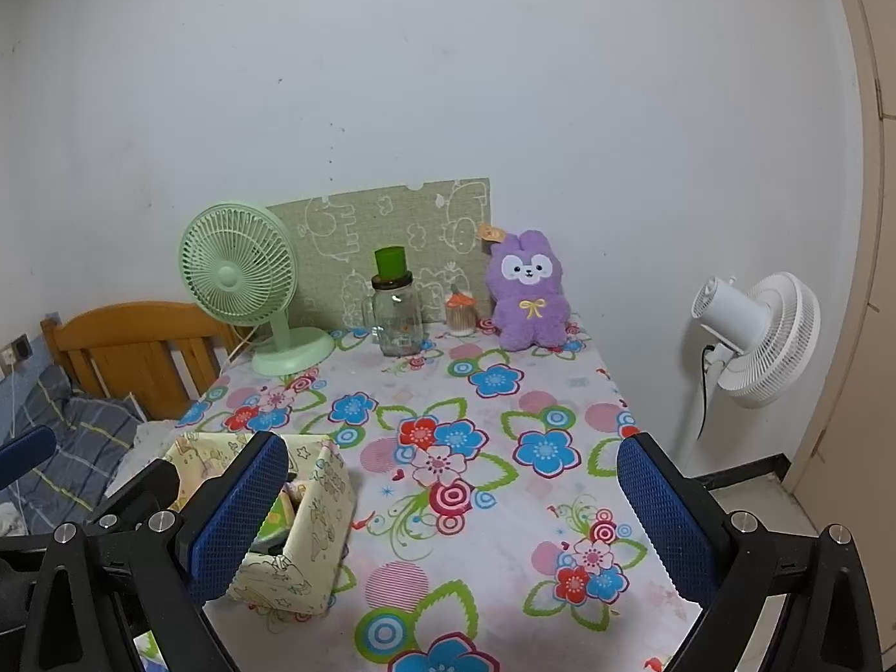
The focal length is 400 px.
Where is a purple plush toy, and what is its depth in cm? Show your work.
Location: (524, 274)
Endpoints: (494, 297), (561, 285)
Apparent size = √((561 − 494)² + (297 − 285)²) = 68 px
Real size ≈ 12.0 cm
Distance from the camera = focal length × real size / apparent size = 400 × 12.0 / 68 = 70.6 cm
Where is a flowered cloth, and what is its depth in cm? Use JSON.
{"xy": [503, 581], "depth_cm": 29.6}
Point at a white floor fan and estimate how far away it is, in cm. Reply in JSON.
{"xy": [769, 326], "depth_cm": 58.0}
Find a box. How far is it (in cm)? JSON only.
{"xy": [294, 581], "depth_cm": 23.6}
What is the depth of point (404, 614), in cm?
27.2
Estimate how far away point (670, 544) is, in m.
0.074
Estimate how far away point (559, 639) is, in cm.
23.4
